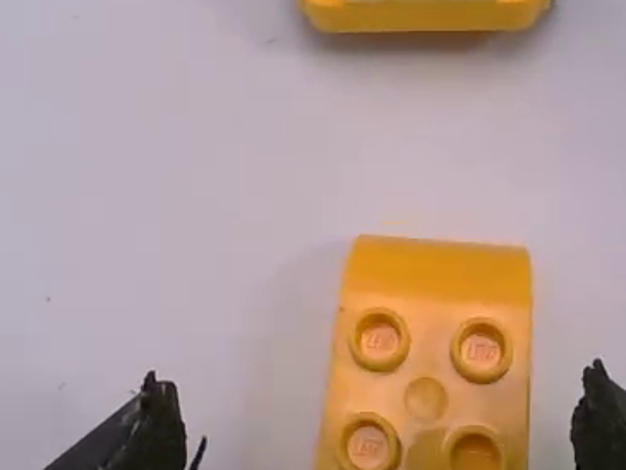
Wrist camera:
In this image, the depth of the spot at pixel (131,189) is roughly 15.3 cm.
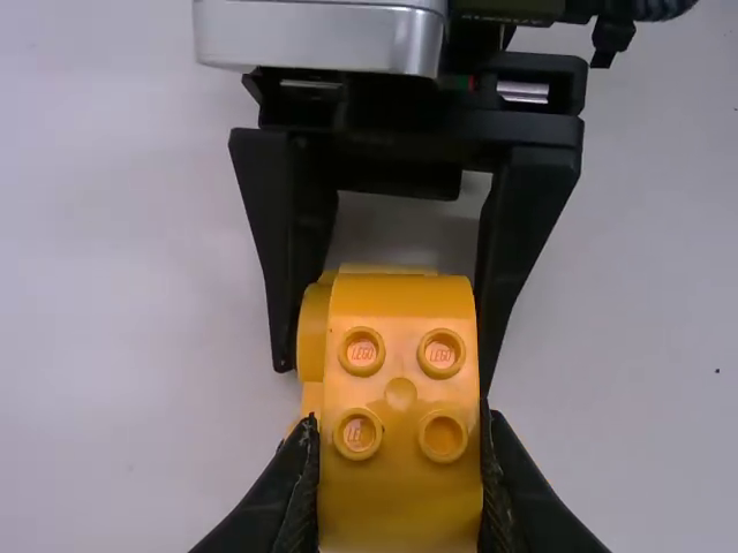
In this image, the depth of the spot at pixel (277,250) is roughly 14.2 cm.
